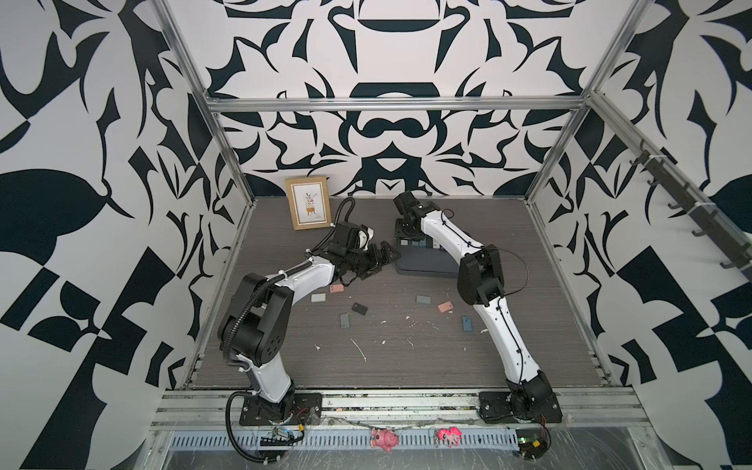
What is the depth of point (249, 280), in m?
0.505
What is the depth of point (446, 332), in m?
0.890
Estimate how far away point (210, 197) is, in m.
0.996
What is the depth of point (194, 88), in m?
0.882
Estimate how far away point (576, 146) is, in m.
1.008
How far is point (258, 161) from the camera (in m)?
1.126
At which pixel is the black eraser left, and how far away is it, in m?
(359, 308), 0.930 m
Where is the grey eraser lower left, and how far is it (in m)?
(344, 318), 0.901 m
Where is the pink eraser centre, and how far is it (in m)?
(447, 306), 0.927 m
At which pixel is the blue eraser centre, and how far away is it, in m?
(466, 320), 0.895 m
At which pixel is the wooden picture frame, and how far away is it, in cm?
(310, 203), 108.1 cm
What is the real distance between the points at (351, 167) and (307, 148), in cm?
17.7
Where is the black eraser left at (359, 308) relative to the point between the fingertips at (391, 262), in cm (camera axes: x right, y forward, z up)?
-9.7, 3.1, -14.8
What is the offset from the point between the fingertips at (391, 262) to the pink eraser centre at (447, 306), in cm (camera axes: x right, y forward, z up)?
17.7, 2.8, -13.9
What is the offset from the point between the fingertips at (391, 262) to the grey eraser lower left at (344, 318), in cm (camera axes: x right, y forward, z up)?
-14.1, 0.1, -16.9
